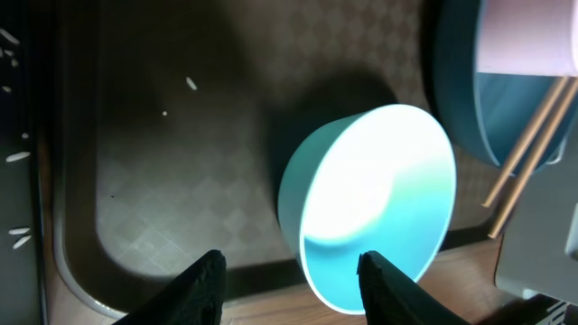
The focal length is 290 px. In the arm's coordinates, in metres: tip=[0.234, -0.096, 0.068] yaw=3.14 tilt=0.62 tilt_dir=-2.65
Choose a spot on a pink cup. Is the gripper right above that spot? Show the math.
Pink cup: at (526, 43)
Where the gripper would land: (215, 204)
Offset right in the image ≈ 0.171 m
Offset up in the image ≈ 0.090 m
Image right, in the arm's axes = (cos(yaw), sin(yaw)) = (cos(3.14), sin(3.14)) = (-1.000, 0.002)
Image up, in the arm's axes = (-sin(yaw), cos(yaw)) = (-0.002, -1.000)
Move = offset right × image right + offset up × image up = 0.171 × (-1.000, 0.002) + 0.090 × (-0.002, -1.000) = (-0.171, -0.090) m
Target = tip + move = (0.234, -0.096) + (-0.171, -0.090) = (0.063, -0.186) m
Length of the move = √((-0.171)² + (-0.090)²) = 0.193 m
Lined up (within 0.02 m)? 0.193 ≥ 0.02, so no
